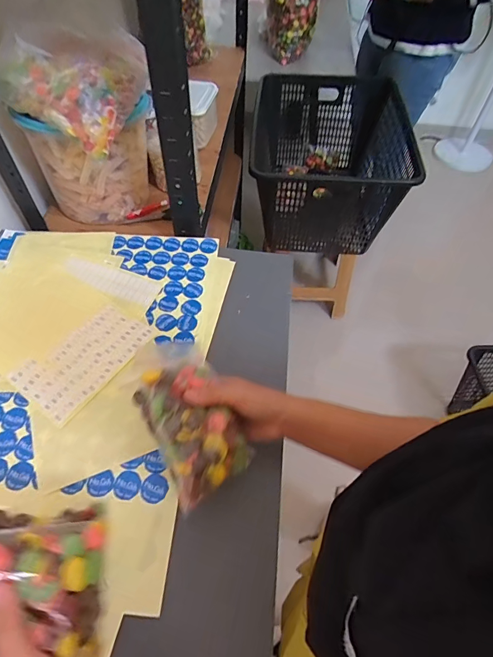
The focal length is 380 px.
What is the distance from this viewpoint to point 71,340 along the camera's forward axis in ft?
1.65

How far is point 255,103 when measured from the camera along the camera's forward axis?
132.5 cm

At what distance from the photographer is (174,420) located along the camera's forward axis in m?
0.32

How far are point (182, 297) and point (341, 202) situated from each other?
2.364 ft

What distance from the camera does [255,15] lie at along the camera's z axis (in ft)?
5.37

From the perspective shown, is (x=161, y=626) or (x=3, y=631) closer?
(x=3, y=631)

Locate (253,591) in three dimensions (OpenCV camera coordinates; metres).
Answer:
(0.007, 0.298, 0.445)

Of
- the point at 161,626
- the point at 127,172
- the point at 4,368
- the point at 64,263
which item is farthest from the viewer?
the point at 127,172

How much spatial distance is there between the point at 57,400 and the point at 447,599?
1.395 feet

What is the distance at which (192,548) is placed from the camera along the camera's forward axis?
45.4 centimetres

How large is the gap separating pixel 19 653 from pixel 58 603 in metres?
0.03

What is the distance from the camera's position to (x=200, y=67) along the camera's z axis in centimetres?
111.9

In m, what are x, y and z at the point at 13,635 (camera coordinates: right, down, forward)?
(-0.143, 0.187, 0.235)

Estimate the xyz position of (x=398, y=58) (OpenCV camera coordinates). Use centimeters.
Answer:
(54.6, -97.9, 134.8)

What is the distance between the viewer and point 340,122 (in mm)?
1371

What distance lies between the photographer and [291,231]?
1.20 metres

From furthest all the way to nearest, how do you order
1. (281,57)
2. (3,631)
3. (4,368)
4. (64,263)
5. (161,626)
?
1. (281,57)
2. (64,263)
3. (4,368)
4. (161,626)
5. (3,631)

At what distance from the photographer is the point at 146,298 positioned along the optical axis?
550 millimetres

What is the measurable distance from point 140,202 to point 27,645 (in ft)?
2.18

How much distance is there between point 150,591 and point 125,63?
2.130 feet

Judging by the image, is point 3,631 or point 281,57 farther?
point 281,57

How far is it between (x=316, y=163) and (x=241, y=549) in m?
1.38

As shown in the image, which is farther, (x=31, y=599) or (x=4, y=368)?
(x=4, y=368)
